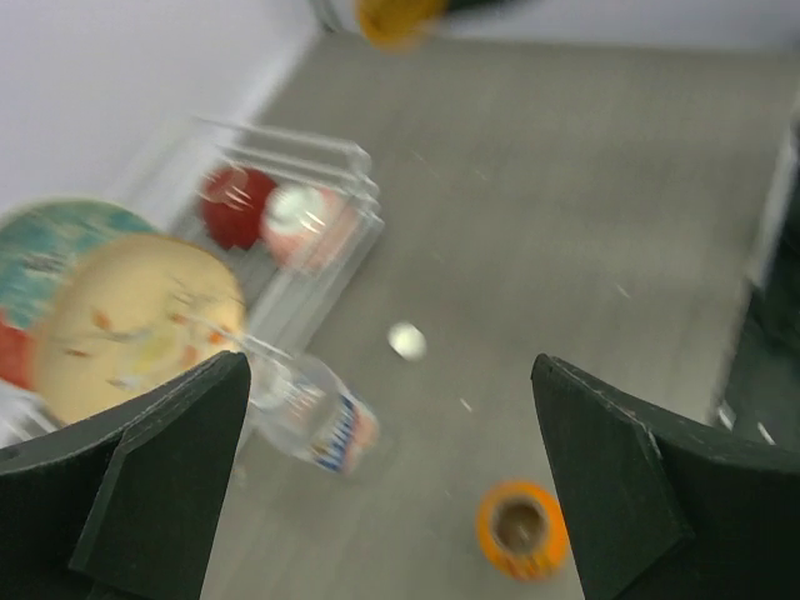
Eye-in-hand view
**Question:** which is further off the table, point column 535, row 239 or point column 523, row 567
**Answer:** point column 523, row 567

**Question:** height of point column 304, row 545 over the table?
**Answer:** 0.0 cm

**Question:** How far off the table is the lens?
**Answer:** 45.0 cm

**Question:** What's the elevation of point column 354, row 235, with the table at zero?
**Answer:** 3.2 cm

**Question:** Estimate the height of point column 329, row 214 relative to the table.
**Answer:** 6.5 cm

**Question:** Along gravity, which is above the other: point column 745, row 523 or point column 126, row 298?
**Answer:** point column 745, row 523

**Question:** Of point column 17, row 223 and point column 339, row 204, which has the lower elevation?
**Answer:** point column 339, row 204

